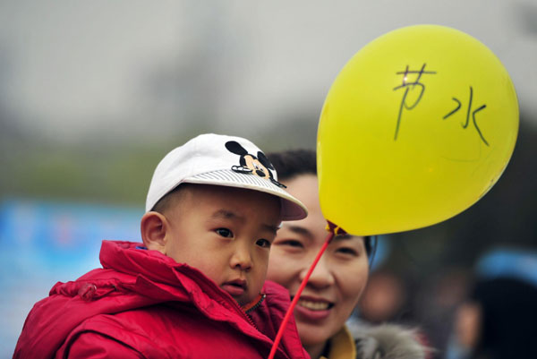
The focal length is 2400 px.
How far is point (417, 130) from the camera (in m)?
2.620
